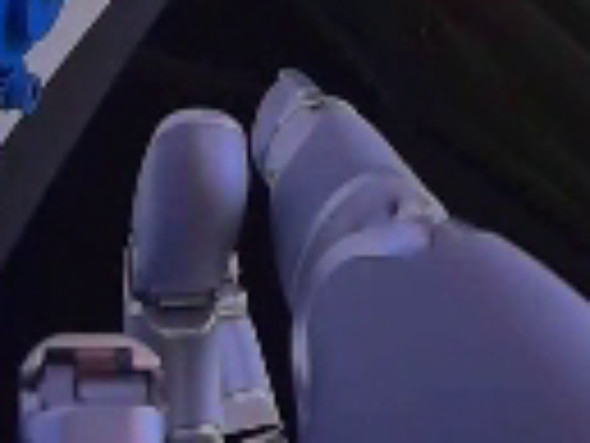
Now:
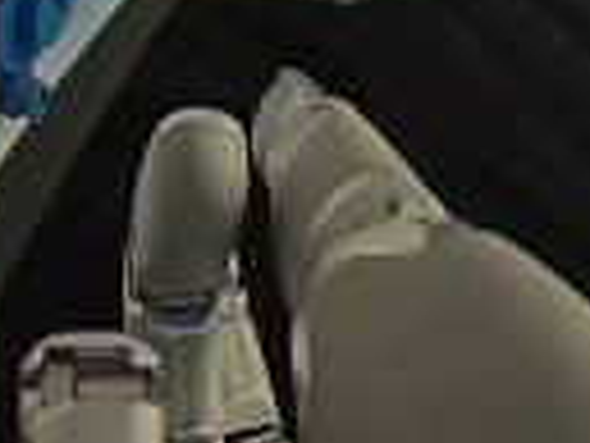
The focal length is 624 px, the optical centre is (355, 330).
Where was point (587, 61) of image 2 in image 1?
[586, 57]
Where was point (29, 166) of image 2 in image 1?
[22, 159]
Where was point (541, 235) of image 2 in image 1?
[539, 231]
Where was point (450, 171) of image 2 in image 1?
[452, 170]
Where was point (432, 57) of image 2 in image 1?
[429, 51]
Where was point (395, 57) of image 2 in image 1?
[393, 51]
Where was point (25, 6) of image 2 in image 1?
out of view
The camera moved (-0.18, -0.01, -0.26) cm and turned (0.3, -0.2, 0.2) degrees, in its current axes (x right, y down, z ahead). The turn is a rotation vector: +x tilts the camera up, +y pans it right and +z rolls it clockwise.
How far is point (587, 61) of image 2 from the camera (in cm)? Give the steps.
Same point in image 1: (586, 57)
Lens distortion: too large to triangulate
Estimated depth ~ 135.3 cm
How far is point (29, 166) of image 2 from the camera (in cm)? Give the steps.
Same point in image 1: (22, 159)
Lens distortion: too large to triangulate
Estimated depth ~ 34.9 cm
